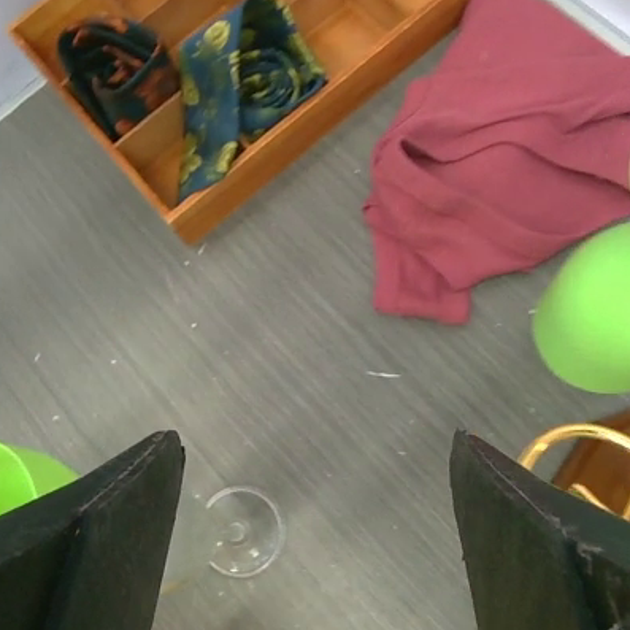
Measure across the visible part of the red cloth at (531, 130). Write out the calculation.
True size ≈ 26.4 cm
Endpoints: (431, 318), (586, 30)
Size in the image = √((586 − 431)² + (318 − 30)²) = 327 px
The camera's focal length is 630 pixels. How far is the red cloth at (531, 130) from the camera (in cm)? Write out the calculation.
Distance from the camera = focal length × true size ÷ size in the image = 630 × 26.4 ÷ 327 = 50.9 cm
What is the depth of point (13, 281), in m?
0.54
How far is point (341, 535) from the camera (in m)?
0.46
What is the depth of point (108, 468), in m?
0.12
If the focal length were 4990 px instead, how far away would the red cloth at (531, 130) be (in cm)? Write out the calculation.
Distance from the camera = focal length × true size ÷ size in the image = 4990 × 26.4 ÷ 327 = 402.9 cm
